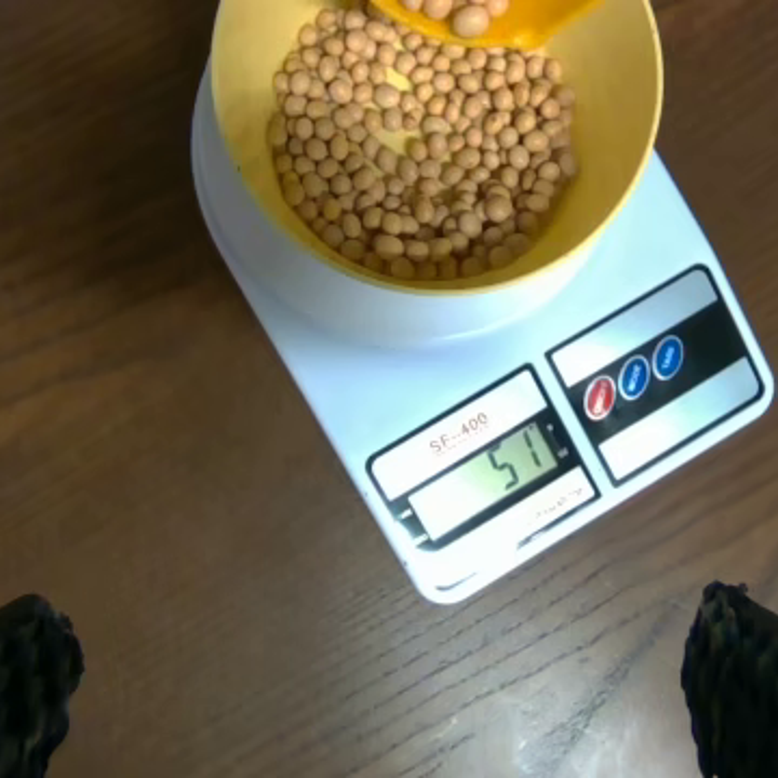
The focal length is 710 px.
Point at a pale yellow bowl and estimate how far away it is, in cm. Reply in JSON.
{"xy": [604, 50], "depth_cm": 20.0}
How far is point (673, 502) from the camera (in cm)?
26.9
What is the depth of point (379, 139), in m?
0.215
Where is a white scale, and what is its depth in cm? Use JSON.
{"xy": [588, 396], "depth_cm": 24.8}
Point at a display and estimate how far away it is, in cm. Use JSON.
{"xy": [517, 461], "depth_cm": 24.7}
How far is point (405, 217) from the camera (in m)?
0.213
